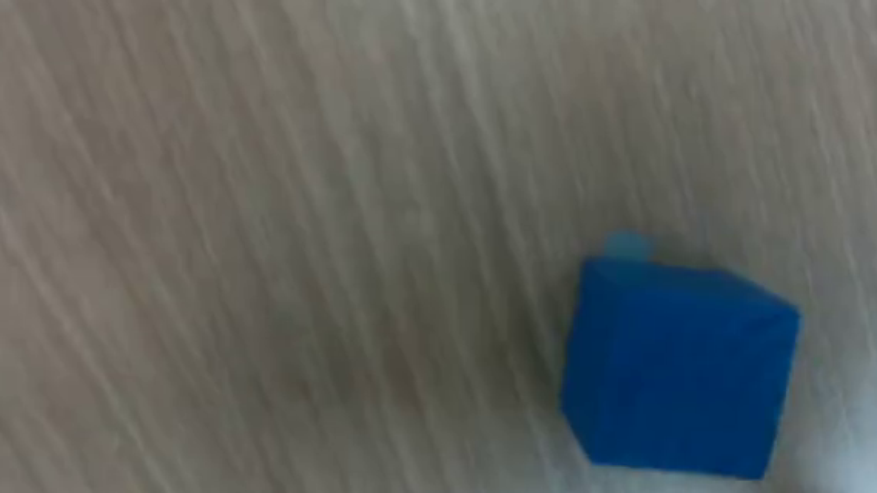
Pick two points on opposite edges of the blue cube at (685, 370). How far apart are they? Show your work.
True span ≈ 3.3 cm
Endpoints: (568, 355), (786, 383)
Span in pixels = sqrt((786 - 568)^2 + (383 - 355)^2) = 220 px
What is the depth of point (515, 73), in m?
0.14
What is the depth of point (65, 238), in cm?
14.0
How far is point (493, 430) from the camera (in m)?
0.15
